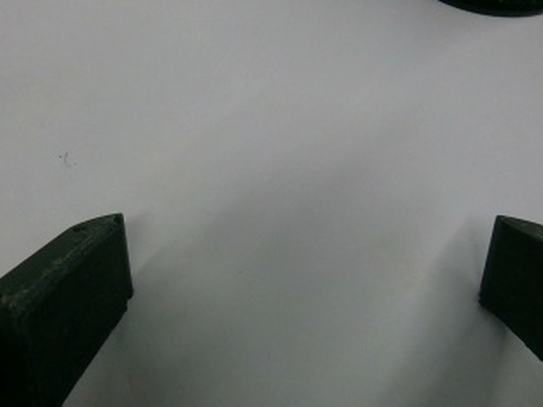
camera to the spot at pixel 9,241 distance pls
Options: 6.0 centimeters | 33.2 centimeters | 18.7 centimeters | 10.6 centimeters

10.6 centimeters

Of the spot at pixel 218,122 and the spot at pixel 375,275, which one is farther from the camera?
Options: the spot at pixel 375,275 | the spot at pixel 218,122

the spot at pixel 218,122

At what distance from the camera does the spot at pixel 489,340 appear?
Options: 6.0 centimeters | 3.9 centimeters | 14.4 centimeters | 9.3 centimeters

9.3 centimeters

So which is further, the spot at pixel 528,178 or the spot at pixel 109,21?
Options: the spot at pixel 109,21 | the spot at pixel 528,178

the spot at pixel 109,21

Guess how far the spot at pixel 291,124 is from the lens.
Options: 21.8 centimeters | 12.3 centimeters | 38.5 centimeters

12.3 centimeters

